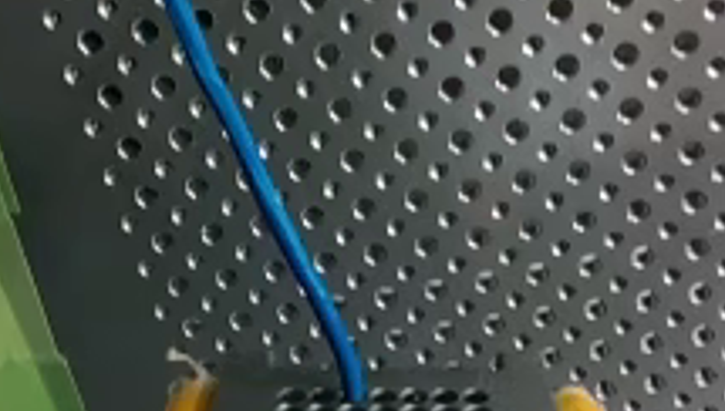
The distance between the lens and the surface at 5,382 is 0.426 m.
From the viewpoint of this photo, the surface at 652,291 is 0.392 m away.
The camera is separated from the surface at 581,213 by 0.382 m.
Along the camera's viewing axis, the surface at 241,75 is 0.361 m out.
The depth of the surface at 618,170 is 0.369 m.
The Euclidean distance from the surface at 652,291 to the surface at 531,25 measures 0.118 m.
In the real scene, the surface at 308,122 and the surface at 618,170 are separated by 0.114 m, point to point.
